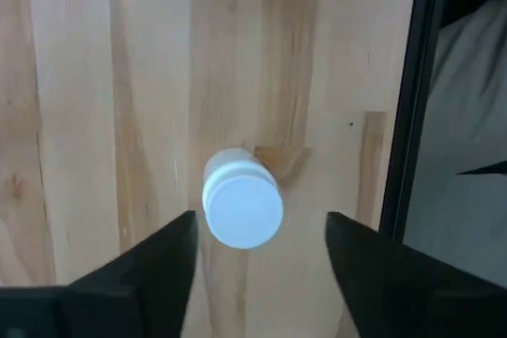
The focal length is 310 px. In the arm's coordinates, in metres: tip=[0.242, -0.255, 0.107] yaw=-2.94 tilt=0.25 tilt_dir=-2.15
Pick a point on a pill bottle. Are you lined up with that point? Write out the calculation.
Pill bottle: pixel (242, 199)
Spot straight below the gripper: (248, 204)
Gap right in the image ≈ -0.003 m
Gap up in the image ≈ 0.003 m
Image right, in the arm's axes = (cos(yaw), sin(yaw)) = (cos(-2.94), sin(-2.94)) = (-0.980, -0.200)
Image up, in the arm's axes = (-sin(yaw), cos(yaw)) = (0.200, -0.980)
Move = gap right · image right + gap up · image up = -0.003 · (-0.980, -0.200) + 0.003 · (0.200, -0.980) = (0.004, -0.002) m
Goal = tip + move = (0.242, -0.255) + (0.004, -0.002) = (0.246, -0.257) m
Length of the move = √(0.004² + (-0.002)²) = 0.004 m
Lined up (within 0.02 m)? 0.004 < 0.02, so yes
